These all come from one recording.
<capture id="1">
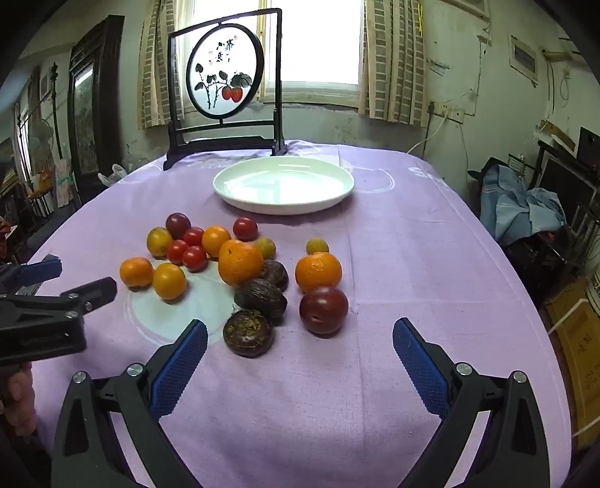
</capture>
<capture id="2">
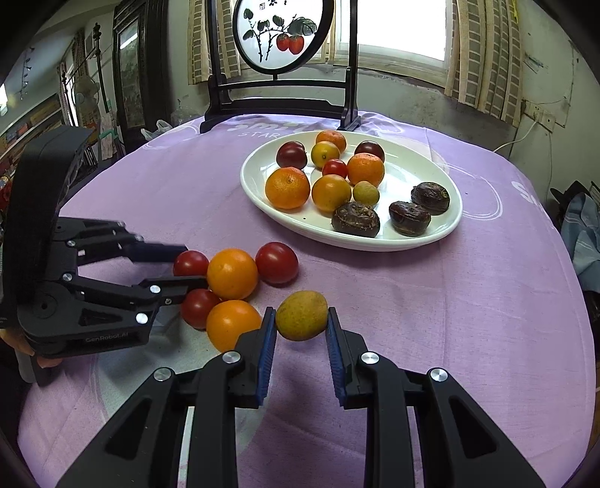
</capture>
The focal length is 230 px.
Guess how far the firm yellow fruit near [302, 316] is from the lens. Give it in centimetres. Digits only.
10.6
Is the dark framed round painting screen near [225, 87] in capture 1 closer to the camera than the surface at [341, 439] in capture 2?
no
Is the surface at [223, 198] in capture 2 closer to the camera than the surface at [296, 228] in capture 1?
yes
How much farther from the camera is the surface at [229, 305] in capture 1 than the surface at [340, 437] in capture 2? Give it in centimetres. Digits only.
11.5
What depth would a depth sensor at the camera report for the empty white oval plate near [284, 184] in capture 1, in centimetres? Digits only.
43.2
